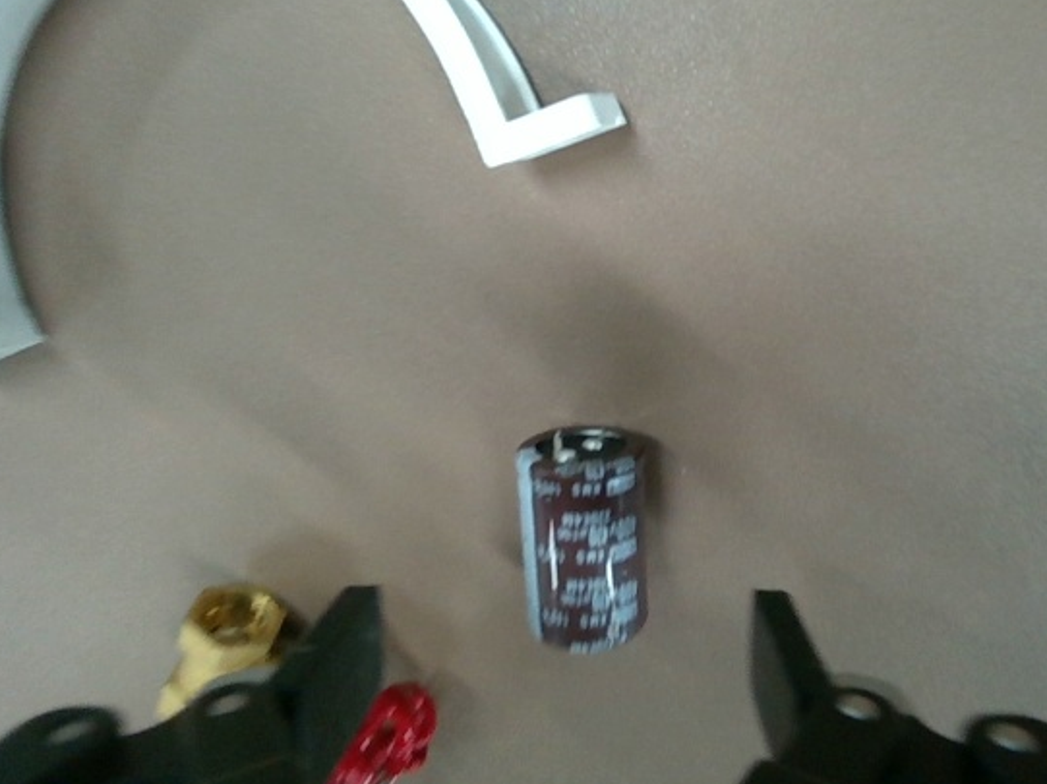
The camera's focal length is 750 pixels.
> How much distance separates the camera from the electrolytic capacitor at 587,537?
6.6 inches
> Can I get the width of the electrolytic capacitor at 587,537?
1.1 inches
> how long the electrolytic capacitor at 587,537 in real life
2.1 inches
